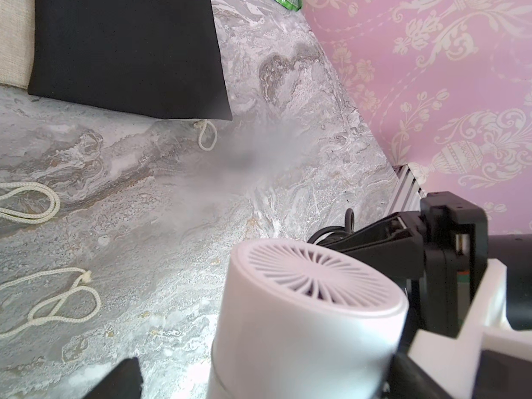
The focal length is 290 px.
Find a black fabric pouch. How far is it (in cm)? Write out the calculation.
Location: (127, 51)
Edge pixels: (35, 33), (216, 37)
Apparent size = √((216 − 35)² + (37 − 33)²) = 181 px
Physical size ≈ 20.6 cm
Distance = focal length × physical size ÷ apparent size = 290 × 20.6 ÷ 181 = 33.0 cm
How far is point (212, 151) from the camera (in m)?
0.396
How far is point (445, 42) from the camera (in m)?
0.566
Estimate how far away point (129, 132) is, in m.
0.333
